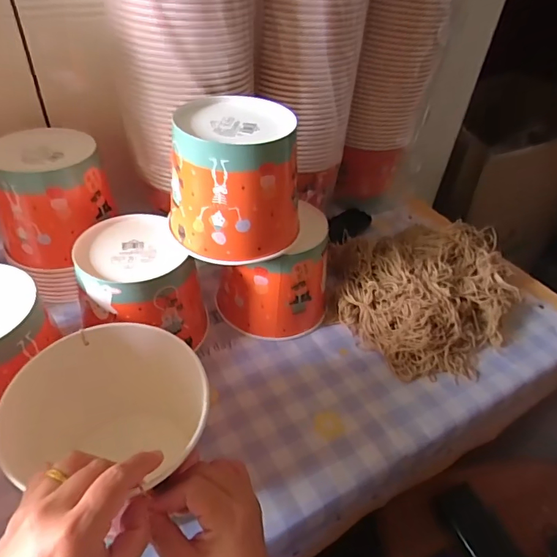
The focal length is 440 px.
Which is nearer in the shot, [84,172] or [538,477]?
[84,172]

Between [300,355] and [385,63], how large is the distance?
0.467m

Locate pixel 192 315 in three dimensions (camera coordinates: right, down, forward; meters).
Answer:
(-0.107, 0.046, 0.553)

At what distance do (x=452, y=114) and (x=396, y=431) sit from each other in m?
0.916

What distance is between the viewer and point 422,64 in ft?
2.225

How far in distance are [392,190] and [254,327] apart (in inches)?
16.49

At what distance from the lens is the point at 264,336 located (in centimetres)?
59.4

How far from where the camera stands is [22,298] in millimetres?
449

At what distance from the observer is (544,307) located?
70.2cm

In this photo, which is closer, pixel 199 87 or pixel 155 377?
pixel 155 377

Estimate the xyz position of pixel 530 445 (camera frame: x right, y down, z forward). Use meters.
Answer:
(0.493, 0.327, 0.866)

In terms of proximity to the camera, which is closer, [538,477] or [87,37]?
[87,37]

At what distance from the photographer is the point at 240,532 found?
306 mm

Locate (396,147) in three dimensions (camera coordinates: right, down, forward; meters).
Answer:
(0.211, -0.235, 0.793)

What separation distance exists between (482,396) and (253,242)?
0.350 meters

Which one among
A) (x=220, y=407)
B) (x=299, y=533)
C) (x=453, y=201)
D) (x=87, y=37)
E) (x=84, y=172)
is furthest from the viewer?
(x=453, y=201)

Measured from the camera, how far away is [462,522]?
27.58 inches

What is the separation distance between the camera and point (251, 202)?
0.460 meters

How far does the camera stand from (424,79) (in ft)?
2.291

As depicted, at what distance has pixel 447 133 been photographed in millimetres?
1157

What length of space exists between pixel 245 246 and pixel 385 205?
439mm

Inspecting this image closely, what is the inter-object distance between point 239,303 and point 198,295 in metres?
0.057

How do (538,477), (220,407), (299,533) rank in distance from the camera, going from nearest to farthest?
(299,533)
(220,407)
(538,477)
